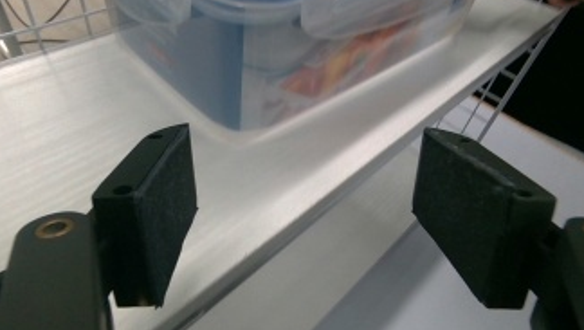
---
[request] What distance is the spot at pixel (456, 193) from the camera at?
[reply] 0.095 meters
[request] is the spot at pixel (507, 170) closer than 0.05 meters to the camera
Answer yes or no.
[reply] no
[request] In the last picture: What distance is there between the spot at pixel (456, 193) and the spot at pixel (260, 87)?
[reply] 0.096 meters
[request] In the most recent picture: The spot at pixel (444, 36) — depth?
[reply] 0.249 meters
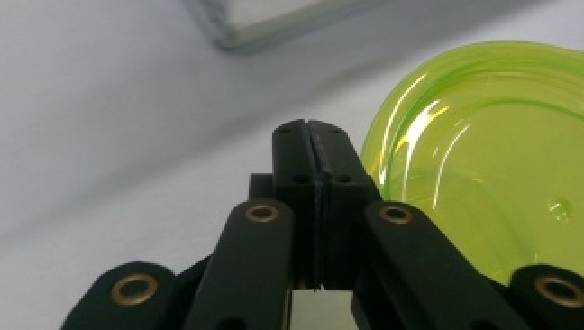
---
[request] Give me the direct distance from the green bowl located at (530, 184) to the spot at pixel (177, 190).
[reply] 0.149 meters
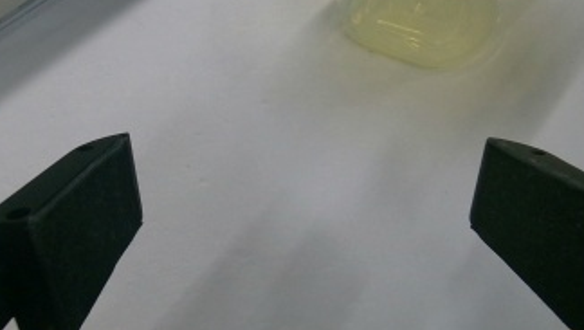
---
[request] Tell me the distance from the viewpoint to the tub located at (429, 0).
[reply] 0.188 meters
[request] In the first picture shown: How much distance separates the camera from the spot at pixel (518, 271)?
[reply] 0.082 meters
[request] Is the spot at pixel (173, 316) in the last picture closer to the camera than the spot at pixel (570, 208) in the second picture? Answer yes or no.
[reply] yes
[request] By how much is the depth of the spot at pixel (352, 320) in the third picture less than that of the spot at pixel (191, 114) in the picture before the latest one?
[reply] 0.040 meters
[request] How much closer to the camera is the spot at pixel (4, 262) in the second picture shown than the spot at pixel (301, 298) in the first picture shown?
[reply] 0.189 meters
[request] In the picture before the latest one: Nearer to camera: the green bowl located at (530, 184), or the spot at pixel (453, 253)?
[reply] the spot at pixel (453, 253)
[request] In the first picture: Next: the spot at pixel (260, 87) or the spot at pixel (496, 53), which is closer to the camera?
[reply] the spot at pixel (260, 87)
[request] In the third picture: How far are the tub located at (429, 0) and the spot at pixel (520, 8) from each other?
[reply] 0.041 meters
